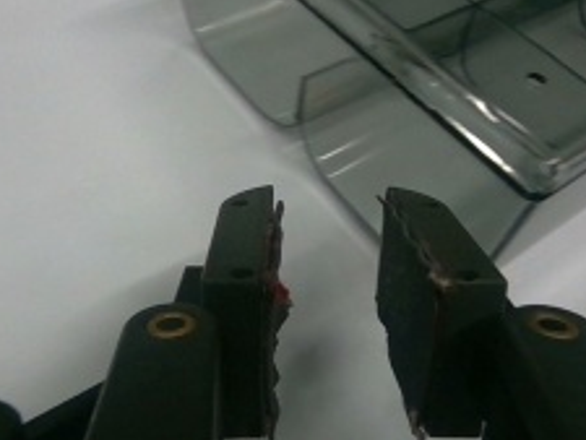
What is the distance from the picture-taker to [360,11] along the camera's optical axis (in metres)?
0.11

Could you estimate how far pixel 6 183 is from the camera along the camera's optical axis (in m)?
0.14

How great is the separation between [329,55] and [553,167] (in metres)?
0.05

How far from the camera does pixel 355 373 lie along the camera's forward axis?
123 millimetres

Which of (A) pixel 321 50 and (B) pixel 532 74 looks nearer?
(A) pixel 321 50

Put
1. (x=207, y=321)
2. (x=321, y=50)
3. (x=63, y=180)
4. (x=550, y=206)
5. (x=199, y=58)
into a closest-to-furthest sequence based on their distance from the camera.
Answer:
(x=207, y=321) < (x=550, y=206) < (x=321, y=50) < (x=63, y=180) < (x=199, y=58)

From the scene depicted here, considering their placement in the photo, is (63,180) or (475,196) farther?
(63,180)

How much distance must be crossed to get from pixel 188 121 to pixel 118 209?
0.04m

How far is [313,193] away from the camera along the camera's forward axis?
151 mm

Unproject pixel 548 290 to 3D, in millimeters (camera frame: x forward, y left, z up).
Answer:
(140, -62, -17)

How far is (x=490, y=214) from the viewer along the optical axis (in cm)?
10.3

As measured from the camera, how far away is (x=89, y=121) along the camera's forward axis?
0.16 m

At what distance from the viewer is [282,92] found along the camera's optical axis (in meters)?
0.15

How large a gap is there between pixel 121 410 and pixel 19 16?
17.0 cm

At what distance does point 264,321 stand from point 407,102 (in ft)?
0.18

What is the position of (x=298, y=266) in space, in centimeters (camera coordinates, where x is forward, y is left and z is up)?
(13.8, -0.1, -1.1)

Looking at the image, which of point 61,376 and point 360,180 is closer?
point 61,376

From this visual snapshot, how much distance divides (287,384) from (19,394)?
0.06 meters

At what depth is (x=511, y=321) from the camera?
73 millimetres

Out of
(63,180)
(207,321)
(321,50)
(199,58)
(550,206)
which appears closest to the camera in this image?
(207,321)

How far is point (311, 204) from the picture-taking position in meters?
0.15

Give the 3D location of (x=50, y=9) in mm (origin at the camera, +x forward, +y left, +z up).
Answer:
(186, 81, 71)

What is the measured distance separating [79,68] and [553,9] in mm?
157
